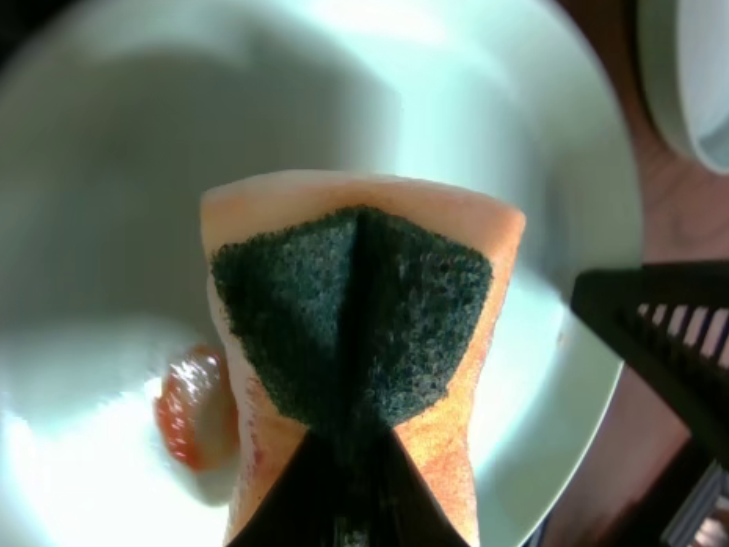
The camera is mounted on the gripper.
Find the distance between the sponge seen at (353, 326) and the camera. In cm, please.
roughly 8.5 cm
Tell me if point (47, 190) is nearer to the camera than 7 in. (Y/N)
Y
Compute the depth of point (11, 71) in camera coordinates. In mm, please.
roughly 89 mm
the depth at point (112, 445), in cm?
roughly 11.7 cm
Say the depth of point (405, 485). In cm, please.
roughly 6.9 cm
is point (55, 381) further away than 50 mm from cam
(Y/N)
Y
